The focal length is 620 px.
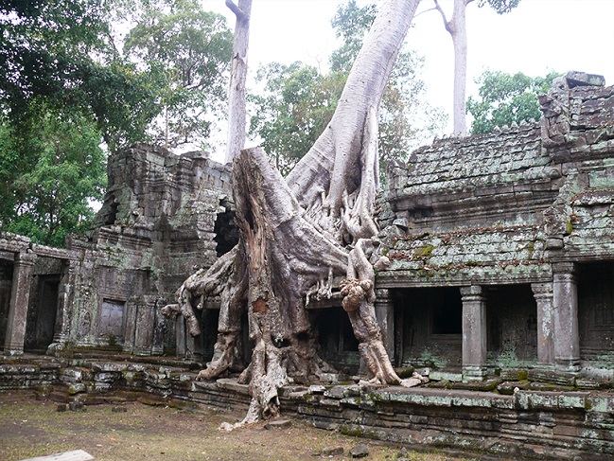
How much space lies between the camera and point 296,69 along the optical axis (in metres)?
28.0

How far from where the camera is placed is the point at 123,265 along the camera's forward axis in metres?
16.4

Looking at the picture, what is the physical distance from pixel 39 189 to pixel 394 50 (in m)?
13.7

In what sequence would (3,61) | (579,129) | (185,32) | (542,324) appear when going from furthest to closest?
1. (185,32)
2. (3,61)
3. (579,129)
4. (542,324)

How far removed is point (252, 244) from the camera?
439 inches

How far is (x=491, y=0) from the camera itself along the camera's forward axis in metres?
23.1

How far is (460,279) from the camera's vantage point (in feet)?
29.8

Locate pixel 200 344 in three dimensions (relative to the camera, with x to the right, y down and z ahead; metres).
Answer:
(-2.30, 2.44, 13.22)

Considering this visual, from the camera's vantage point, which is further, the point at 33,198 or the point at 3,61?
the point at 33,198

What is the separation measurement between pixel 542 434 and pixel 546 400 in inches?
15.2

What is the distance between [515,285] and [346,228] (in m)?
4.42

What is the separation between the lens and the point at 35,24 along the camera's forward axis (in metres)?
12.9

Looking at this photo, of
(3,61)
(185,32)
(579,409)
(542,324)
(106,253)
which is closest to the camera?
(579,409)

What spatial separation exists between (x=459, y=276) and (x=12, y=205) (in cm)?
1841

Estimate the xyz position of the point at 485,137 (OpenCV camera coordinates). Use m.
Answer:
(3.44, -1.79, 11.85)

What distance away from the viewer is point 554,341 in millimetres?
8128

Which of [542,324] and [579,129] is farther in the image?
[579,129]

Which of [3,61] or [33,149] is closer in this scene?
[3,61]

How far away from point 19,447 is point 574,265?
7496mm

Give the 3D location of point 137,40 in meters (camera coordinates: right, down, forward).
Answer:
(-7.35, -8.25, 26.68)

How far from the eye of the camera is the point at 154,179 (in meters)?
17.5

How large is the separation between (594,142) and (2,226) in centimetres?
2035

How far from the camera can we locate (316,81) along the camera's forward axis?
81.9 feet
